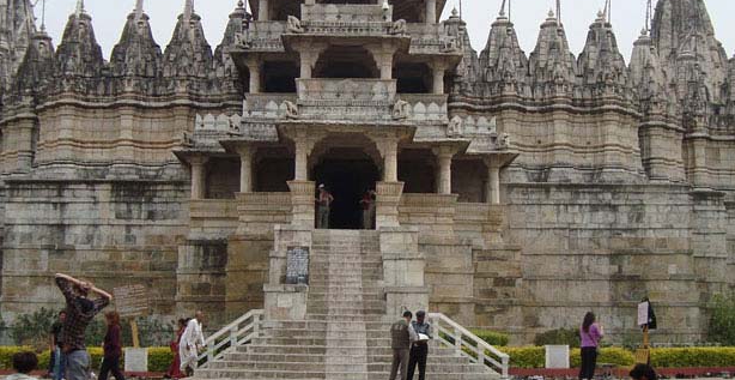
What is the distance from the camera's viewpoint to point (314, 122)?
104 ft

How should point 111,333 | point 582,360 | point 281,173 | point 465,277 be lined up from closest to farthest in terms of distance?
point 111,333
point 582,360
point 465,277
point 281,173

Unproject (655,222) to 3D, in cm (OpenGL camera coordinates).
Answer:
(1027, -115, -3818)

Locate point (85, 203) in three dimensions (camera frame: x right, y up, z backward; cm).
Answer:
(-981, -46, -3715)

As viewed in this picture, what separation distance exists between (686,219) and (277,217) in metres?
15.0

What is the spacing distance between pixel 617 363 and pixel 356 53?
50.0 feet

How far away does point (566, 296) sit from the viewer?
37.8m

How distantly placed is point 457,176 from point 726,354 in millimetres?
12568

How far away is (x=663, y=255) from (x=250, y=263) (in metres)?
15.1

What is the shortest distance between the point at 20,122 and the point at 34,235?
9204mm

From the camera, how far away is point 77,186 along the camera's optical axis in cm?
3717

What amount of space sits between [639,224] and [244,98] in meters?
14.9

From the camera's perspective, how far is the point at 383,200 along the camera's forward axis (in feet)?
105

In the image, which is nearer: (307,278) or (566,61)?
(307,278)

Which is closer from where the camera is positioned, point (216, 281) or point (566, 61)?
point (216, 281)

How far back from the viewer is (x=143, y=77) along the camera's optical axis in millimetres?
42707

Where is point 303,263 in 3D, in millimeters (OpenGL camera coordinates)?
(-1674, -1908, -27930)

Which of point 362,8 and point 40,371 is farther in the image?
point 362,8

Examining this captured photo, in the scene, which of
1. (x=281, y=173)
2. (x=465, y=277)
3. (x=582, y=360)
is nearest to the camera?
(x=582, y=360)

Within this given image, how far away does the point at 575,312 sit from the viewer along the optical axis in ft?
124

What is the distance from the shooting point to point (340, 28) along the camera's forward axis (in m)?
36.0

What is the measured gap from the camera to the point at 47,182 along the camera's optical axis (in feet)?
122

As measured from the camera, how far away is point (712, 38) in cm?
6496
